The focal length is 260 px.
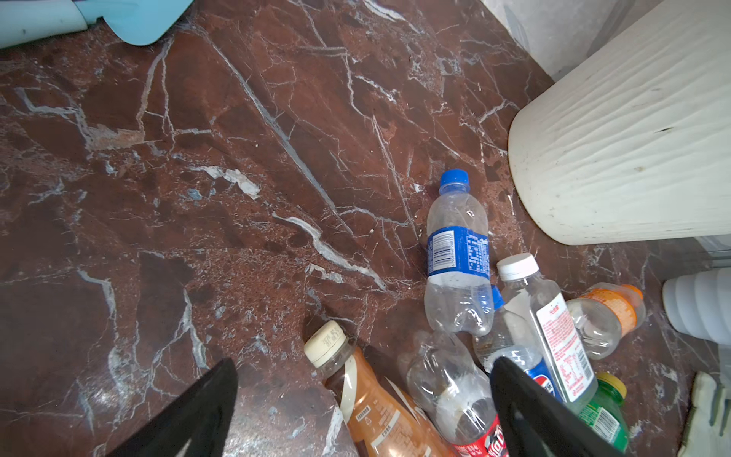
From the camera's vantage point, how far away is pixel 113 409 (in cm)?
16.6

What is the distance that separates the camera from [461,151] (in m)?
0.338

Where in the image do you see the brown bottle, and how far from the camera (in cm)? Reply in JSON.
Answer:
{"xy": [380, 411], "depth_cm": 18.6}

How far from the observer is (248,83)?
243 mm

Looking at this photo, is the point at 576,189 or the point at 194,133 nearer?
the point at 194,133

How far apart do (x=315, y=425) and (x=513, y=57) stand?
1.817ft

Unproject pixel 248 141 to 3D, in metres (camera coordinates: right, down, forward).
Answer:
(-0.105, -0.073, 0.233)

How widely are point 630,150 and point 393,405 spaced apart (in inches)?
12.26

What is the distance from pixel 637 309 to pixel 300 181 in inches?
17.04

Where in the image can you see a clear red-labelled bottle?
[450, 395]

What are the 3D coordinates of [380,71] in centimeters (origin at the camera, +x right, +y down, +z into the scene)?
(2.0, -17.7, 31.1)

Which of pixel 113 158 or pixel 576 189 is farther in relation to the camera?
pixel 576 189

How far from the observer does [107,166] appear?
190mm

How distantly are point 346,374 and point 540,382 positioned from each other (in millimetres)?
183

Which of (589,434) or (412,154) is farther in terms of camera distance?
(412,154)

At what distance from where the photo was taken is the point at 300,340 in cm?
21.7

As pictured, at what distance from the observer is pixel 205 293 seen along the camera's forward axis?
0.198m

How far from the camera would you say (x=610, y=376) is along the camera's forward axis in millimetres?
311

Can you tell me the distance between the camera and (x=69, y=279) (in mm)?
170
